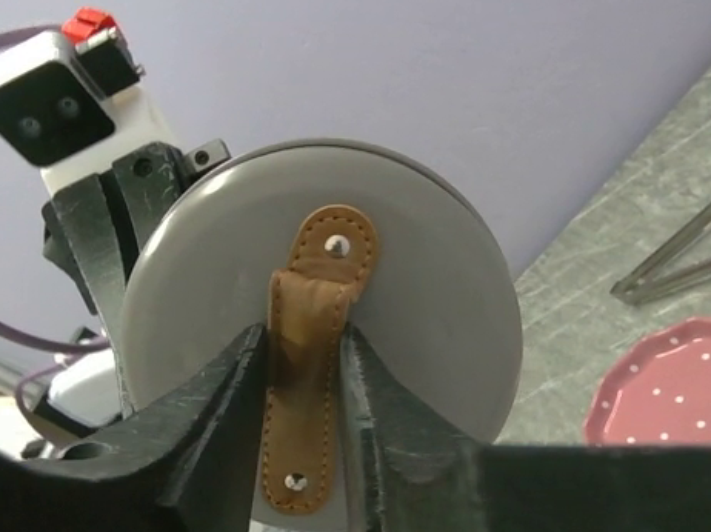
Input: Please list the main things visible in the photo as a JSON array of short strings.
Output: ["grey lid-like disc", "brown stitched strap", "dark gripper jaws", "second robot arm", "pink item with white dots", "metal legs or bars", "grey patterned surface", "pale purple surface"]
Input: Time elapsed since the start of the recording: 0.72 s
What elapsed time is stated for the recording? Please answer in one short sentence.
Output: The stated elapsed time is 0.72 s.
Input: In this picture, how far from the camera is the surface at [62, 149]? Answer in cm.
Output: 24.7
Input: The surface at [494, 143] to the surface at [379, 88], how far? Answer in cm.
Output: 17.0
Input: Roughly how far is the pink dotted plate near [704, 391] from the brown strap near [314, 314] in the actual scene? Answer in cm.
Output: 50.2
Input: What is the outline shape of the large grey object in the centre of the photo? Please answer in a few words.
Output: Round, like a disc
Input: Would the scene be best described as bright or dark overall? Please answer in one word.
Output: Bright
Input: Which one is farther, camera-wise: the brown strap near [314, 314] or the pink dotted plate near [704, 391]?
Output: pink dotted plate
